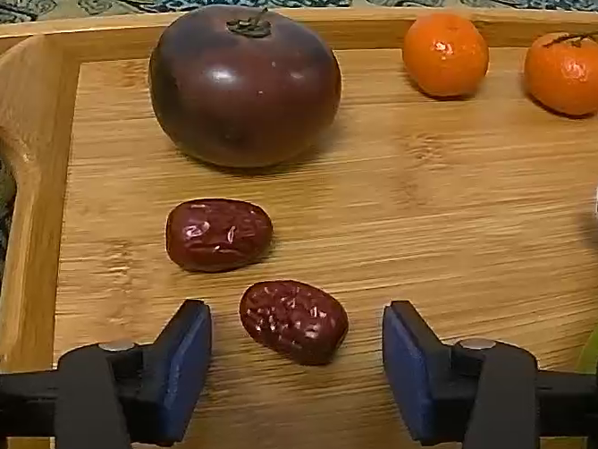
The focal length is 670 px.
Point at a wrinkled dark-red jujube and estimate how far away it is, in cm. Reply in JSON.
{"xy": [294, 319], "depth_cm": 16.5}
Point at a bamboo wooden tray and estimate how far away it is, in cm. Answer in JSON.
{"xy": [35, 89], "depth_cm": 23.7}
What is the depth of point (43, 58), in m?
0.26
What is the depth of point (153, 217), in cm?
21.0
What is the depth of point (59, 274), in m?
0.19
